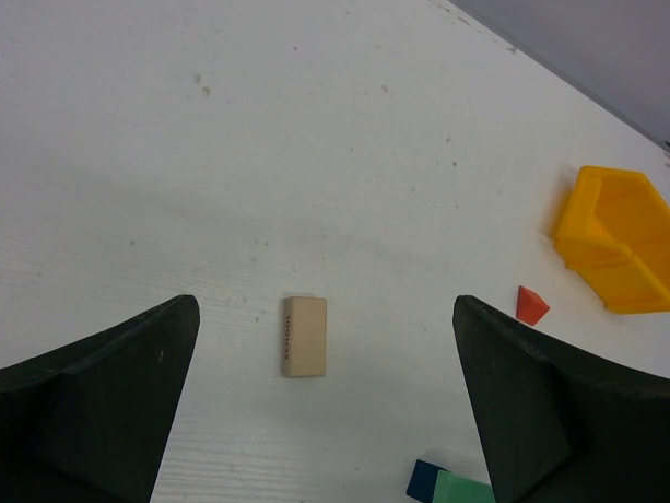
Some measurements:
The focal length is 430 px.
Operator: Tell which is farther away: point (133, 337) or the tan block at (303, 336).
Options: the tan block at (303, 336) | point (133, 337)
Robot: the tan block at (303, 336)
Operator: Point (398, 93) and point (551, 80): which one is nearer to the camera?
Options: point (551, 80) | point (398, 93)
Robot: point (398, 93)
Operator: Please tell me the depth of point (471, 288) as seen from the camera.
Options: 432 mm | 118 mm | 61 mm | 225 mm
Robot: 432 mm
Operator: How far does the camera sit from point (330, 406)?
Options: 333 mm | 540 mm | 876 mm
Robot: 333 mm
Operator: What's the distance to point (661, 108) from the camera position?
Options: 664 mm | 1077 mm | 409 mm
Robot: 664 mm
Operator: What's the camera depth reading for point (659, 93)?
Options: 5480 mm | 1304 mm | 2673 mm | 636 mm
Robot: 636 mm
